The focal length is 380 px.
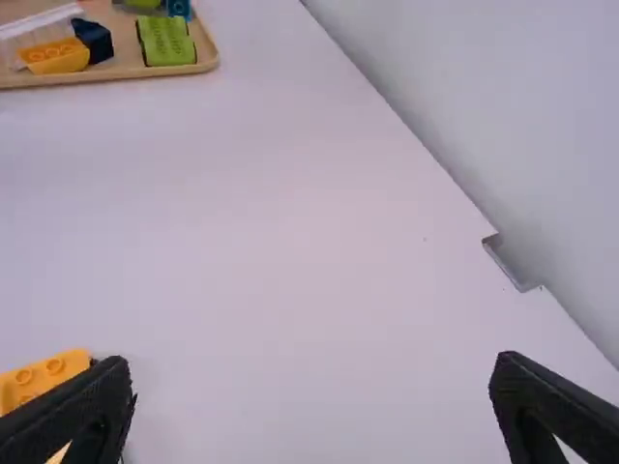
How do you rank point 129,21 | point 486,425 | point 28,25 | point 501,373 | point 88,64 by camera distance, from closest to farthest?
point 501,373 → point 486,425 → point 28,25 → point 88,64 → point 129,21

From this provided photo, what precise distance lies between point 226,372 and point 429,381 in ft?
0.504

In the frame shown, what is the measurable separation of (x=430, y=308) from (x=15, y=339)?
1.030ft

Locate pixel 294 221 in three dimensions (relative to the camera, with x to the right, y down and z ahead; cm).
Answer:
(-1.5, -1.4, 35.9)

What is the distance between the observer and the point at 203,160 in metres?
0.384

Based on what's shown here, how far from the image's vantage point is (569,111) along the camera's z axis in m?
0.337

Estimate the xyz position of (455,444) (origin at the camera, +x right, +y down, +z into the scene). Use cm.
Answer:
(10.2, 14.7, 26.7)

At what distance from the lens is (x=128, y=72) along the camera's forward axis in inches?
16.89

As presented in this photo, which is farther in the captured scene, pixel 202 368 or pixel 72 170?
pixel 72 170

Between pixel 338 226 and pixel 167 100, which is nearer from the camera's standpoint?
pixel 338 226

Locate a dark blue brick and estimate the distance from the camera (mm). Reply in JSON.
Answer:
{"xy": [94, 41], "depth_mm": 421}

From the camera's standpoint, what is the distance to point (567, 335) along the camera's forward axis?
0.341 m

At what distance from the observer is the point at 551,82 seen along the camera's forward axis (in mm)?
344

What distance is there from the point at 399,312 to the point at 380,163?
0.605 ft

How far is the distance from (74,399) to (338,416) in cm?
22.2

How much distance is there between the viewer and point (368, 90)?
0.520 metres

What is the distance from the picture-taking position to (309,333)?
11.62 inches

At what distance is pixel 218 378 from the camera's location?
0.865ft
